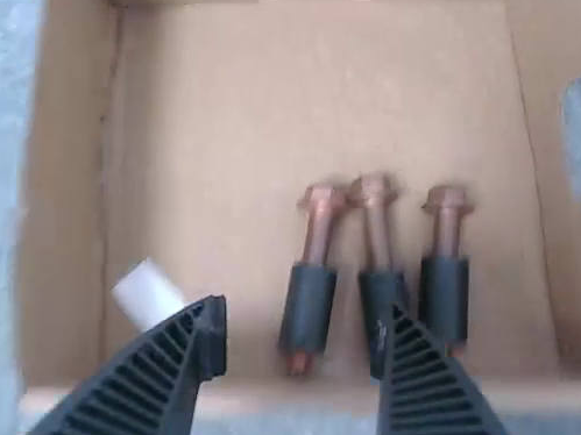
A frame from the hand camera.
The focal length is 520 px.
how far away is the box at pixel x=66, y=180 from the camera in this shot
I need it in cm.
18.9 centimeters.
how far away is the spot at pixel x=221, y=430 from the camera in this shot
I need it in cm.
20.1 centimeters.
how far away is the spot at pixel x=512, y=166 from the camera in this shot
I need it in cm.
23.1 centimeters.
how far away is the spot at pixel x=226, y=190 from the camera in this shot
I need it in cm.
22.4 centimeters.
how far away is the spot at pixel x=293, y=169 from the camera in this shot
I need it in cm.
22.7 centimeters.
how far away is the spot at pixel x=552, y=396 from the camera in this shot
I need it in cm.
15.5 centimeters.
